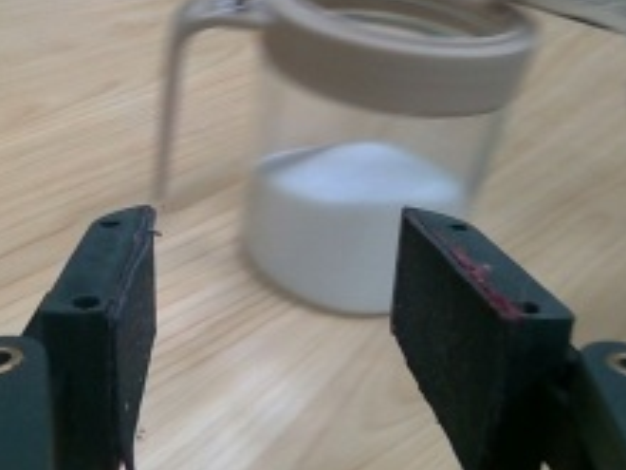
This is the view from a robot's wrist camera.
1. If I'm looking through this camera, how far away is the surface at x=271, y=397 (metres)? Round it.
That's 0.18m.
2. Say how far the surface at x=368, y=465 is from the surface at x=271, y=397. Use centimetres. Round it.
Just about 3cm.
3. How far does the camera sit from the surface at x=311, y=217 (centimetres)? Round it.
19cm from the camera.
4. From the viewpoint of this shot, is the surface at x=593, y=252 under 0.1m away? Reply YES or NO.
NO
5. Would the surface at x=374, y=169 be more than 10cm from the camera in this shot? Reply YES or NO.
YES
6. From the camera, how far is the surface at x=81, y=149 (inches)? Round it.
Roughly 10in from the viewpoint.
